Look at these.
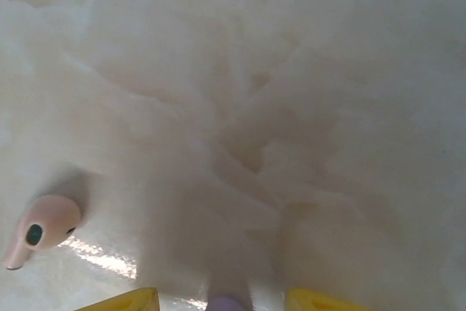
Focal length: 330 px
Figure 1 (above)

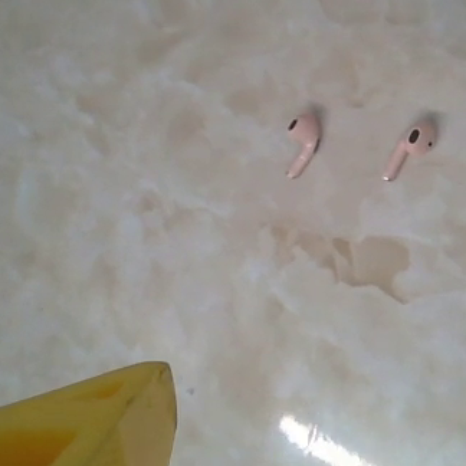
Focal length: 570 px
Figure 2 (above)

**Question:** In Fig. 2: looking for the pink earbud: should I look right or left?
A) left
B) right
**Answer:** B) right

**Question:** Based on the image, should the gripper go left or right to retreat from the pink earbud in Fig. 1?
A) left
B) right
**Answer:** B) right

